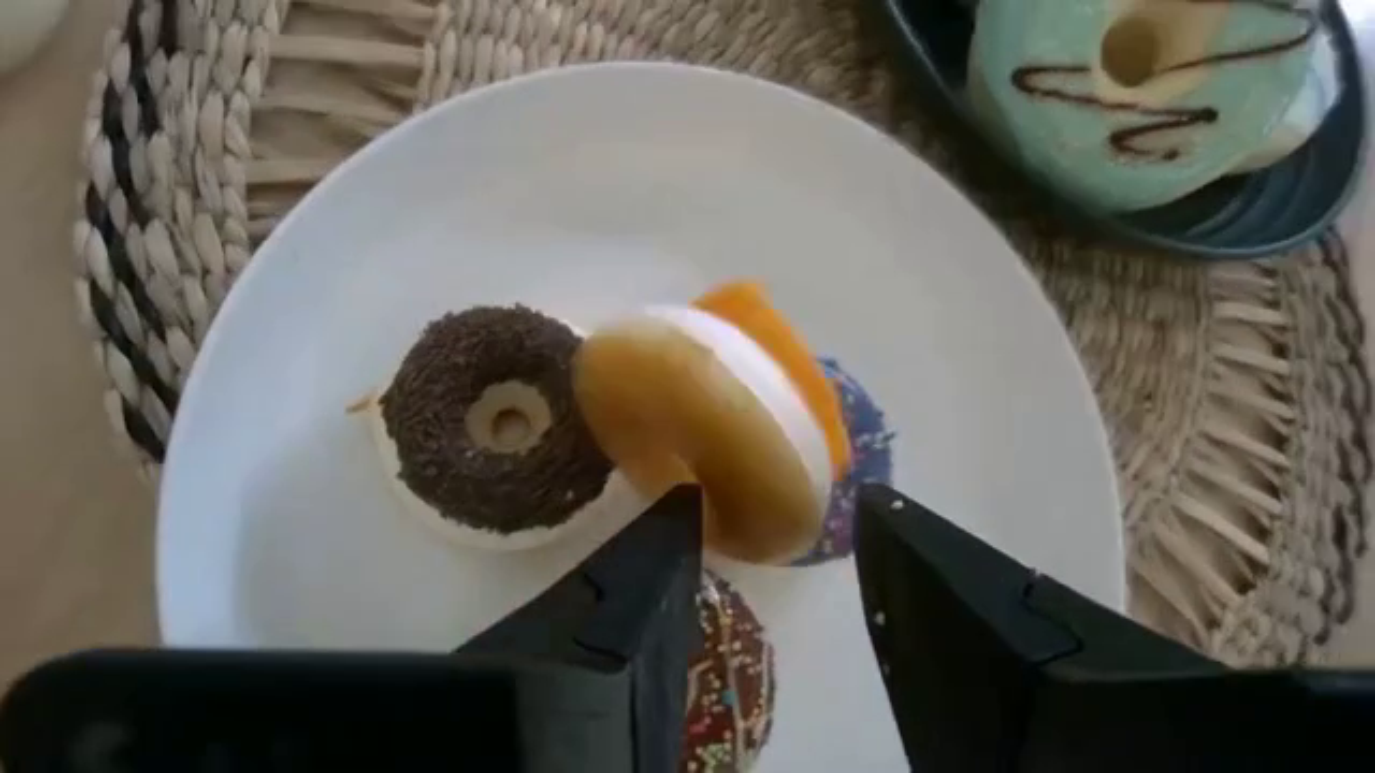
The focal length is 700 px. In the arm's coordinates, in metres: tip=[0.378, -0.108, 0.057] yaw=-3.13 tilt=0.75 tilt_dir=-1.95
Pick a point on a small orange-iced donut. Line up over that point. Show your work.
Small orange-iced donut: pixel (720, 432)
Going straight down, the gripper lands at: (758, 514)
Offset right in the image ≈ -0.008 m
Offset up in the image ≈ 0.011 m
Image right, in the arm's axes = (cos(yaw), sin(yaw)) = (cos(-3.13), sin(-3.13)) = (-1.000, -0.012)
Image up, in the arm's axes = (-sin(yaw), cos(yaw)) = (0.012, -1.000)
Move = offset right · image right + offset up · image up = -0.008 · (-1.000, -0.012) + 0.011 · (0.012, -1.000) = (0.008, -0.011) m
New position = tip + move = (0.378, -0.108) + (0.008, -0.011) = (0.386, -0.119) m
Distance to move = √(0.008² + (-0.011)²) = 0.014 m
Already lined up (within 0.02 m)? 0.014 < 0.02, so yes
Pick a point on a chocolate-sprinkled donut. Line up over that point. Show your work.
Chocolate-sprinkled donut: pixel (490, 419)
Going straight down, the gripper lands at: (758, 514)
Offset right in the image ≈ -0.040 m
Offset up in the image ≈ 0.020 m
Image right, in the arm's axes = (cos(yaw), sin(yaw)) = (cos(-3.13), sin(-3.13)) = (-1.000, -0.012)
Image up, in the arm's axes = (-sin(yaw), cos(yaw)) = (0.012, -1.000)
Move = offset right · image right + offset up · image up = -0.040 · (-1.000, -0.012) + 0.020 · (0.012, -1.000) = (0.040, -0.020) m
New position = tip + move = (0.378, -0.108) + (0.040, -0.020) = (0.418, -0.128) m
Distance to move = √(0.040² + (-0.020)²) = 0.045 m
Already lined up (within 0.02 m)? 0.045 ≥ 0.02, so no
